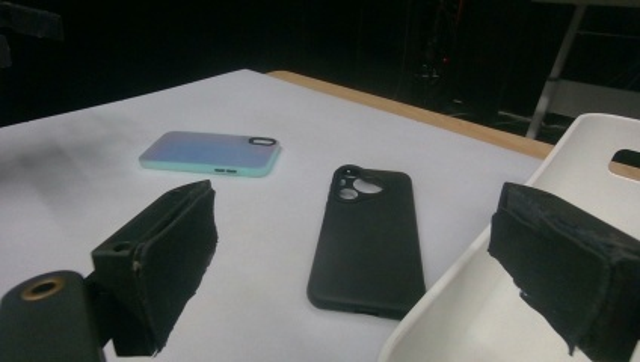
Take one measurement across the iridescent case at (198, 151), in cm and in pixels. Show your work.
Real span ≈ 15.4 cm
Edges: (148, 148), (277, 158)
Span in the image = sqrt((277 - 148)^2 + (158 - 148)^2) = 129 px
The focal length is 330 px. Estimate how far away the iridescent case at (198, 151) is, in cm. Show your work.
Distance from the camera = focal length * real span / span in the image = 330 * 15.4 / 129 = 39.4 cm
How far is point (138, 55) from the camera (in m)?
1.077
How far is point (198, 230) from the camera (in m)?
0.082
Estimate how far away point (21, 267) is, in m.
0.242
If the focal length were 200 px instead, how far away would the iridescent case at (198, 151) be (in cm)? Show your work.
Distance from the camera = focal length * real span / span in the image = 200 * 15.4 / 129 = 23.9 cm
